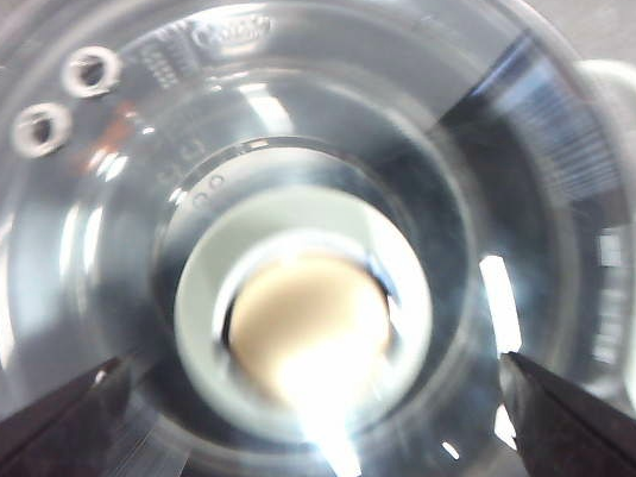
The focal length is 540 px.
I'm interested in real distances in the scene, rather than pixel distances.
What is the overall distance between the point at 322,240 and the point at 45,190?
0.12 meters

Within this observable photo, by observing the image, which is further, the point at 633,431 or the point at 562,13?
the point at 562,13

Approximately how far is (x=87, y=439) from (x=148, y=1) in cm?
12.9

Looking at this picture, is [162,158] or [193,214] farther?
[193,214]

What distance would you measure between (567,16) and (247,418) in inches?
12.05

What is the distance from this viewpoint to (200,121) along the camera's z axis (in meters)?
0.25

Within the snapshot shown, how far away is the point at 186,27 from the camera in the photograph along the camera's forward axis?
0.18 metres

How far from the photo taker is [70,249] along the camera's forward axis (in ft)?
0.76

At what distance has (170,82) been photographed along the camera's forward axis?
0.672 feet

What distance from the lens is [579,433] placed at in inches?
3.63

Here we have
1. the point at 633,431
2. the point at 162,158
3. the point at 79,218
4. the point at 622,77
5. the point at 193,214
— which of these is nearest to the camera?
the point at 633,431

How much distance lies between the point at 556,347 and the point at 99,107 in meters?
0.19

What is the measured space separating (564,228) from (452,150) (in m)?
0.07

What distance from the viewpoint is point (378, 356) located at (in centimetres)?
12.6

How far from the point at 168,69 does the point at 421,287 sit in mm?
118

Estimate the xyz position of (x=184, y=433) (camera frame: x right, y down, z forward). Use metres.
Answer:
(-0.066, 0.097, 0.269)

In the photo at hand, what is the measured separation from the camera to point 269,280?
0.407 feet

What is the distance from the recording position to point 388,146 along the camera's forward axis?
274mm

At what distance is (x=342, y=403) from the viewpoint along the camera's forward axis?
0.415 feet

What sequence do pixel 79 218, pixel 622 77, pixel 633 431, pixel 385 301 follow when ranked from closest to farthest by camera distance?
1. pixel 633 431
2. pixel 385 301
3. pixel 622 77
4. pixel 79 218

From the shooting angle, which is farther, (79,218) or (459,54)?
(79,218)

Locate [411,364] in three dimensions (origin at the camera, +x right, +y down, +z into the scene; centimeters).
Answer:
(2.6, 3.6, 15.2)

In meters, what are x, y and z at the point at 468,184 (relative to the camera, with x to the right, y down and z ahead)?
(0.074, -0.026, 0.264)
